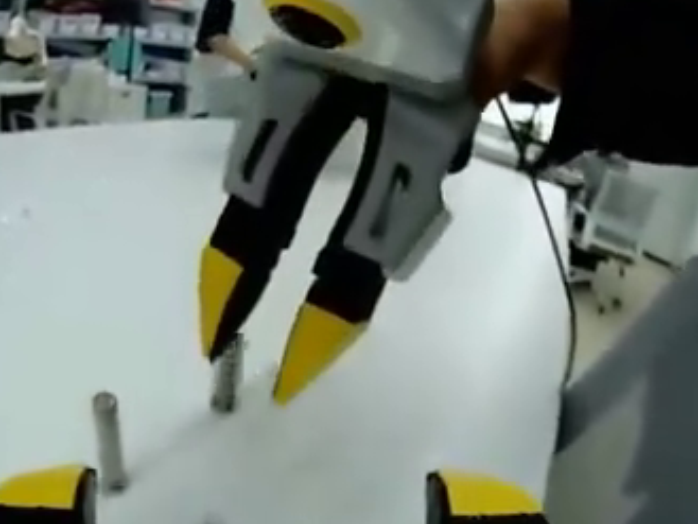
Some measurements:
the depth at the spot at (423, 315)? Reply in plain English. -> The depth of the spot at (423, 315) is 42.8 cm.
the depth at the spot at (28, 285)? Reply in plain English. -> The spot at (28, 285) sits 31.3 cm from the camera.
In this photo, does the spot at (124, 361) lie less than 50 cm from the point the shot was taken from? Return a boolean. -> true
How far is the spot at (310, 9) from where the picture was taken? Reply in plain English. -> The spot at (310, 9) is at a depth of 10.5 cm.
